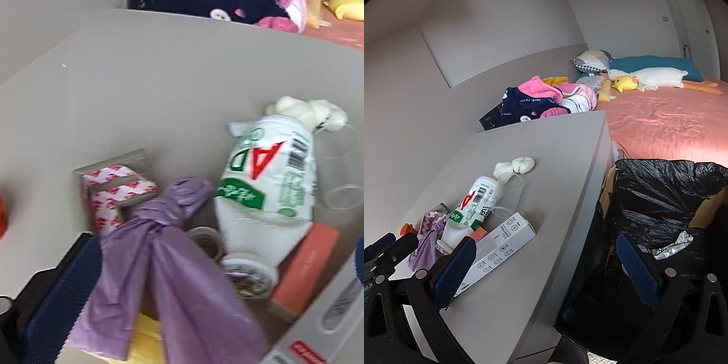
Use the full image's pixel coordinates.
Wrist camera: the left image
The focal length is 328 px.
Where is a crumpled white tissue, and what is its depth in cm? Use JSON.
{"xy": [309, 108], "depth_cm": 28.5}
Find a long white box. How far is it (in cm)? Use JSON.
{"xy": [330, 311], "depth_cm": 15.0}
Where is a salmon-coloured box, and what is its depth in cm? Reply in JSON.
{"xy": [306, 260], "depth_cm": 18.5}
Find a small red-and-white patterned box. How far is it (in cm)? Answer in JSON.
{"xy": [115, 188], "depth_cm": 22.2}
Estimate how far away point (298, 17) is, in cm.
88.3
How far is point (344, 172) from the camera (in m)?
0.26
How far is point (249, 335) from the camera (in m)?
0.14
